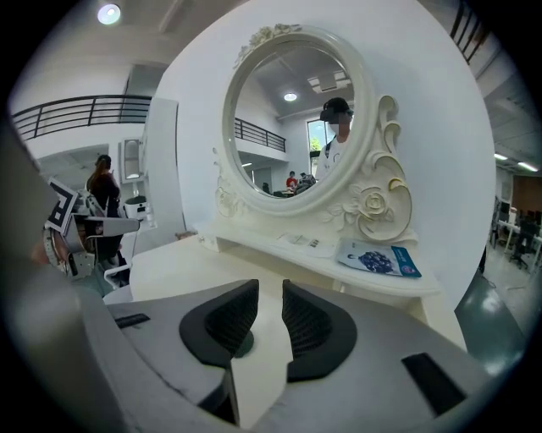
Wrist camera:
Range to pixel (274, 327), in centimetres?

17.4 cm

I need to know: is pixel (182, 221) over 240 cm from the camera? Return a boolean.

false

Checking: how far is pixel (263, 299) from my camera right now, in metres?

0.238 m

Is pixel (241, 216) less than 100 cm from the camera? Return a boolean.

true

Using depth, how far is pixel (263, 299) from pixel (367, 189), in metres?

0.309 m

